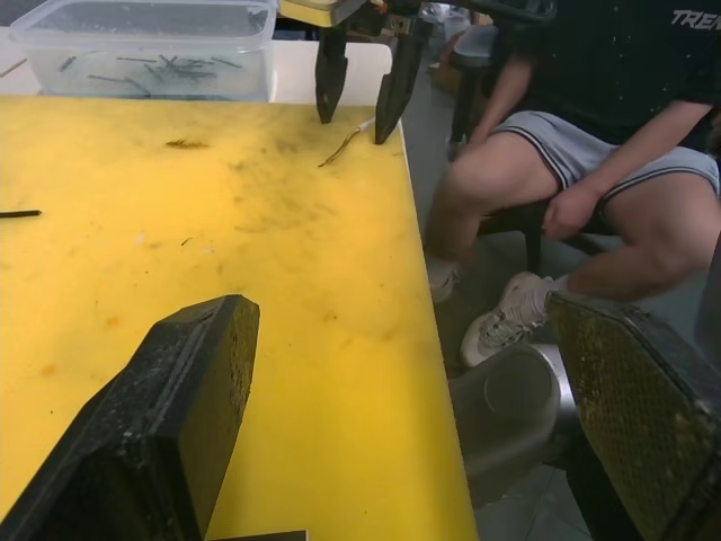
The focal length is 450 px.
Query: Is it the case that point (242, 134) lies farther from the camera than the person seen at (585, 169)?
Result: no
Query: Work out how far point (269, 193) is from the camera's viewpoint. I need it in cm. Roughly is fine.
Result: 28
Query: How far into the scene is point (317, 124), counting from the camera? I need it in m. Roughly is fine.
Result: 0.35
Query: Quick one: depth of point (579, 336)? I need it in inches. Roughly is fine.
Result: 3
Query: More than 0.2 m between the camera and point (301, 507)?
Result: no
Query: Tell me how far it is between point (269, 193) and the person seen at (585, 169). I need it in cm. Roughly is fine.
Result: 86
